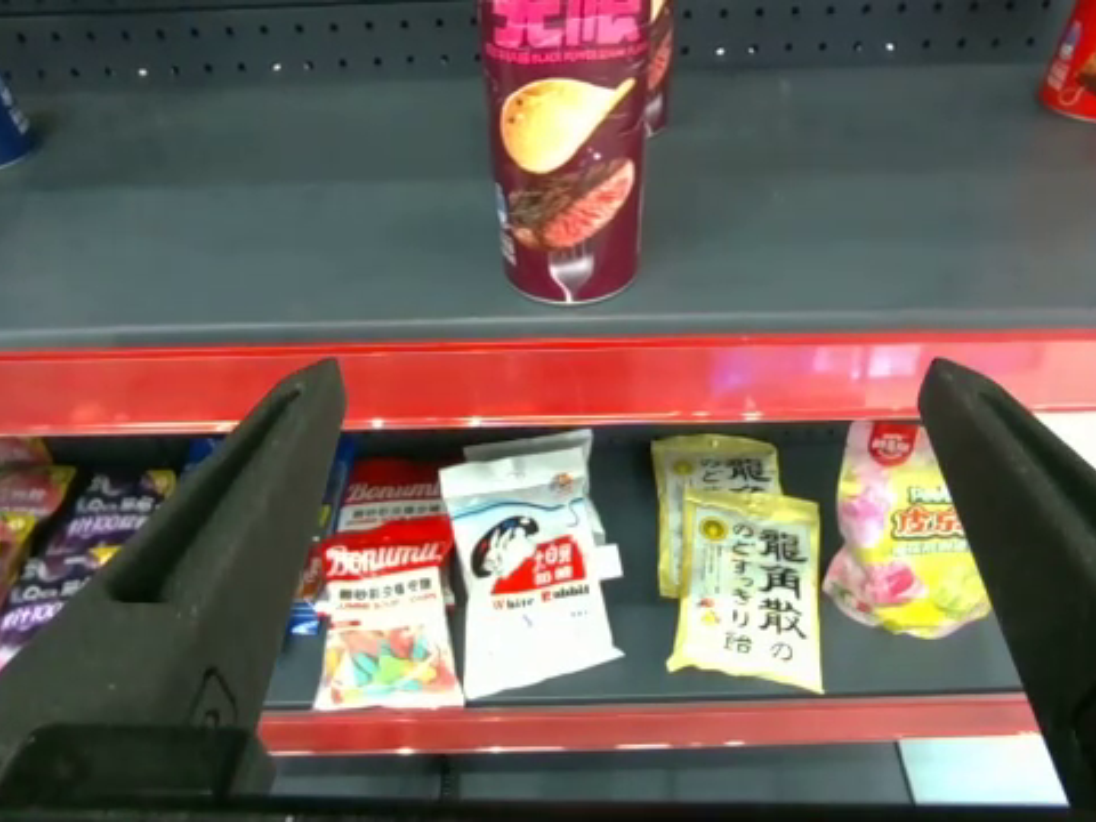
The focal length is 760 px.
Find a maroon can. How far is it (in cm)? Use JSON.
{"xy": [565, 46], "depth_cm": 26.3}
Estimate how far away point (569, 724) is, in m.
0.645
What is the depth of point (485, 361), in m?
0.329
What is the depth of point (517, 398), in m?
0.337
